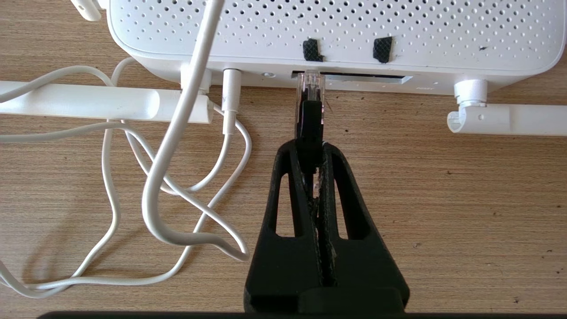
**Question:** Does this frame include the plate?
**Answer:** Nope

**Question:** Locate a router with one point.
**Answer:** (337, 30)

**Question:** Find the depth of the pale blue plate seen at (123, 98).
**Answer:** I'd need a view that shows the pale blue plate, and this one doesn't.

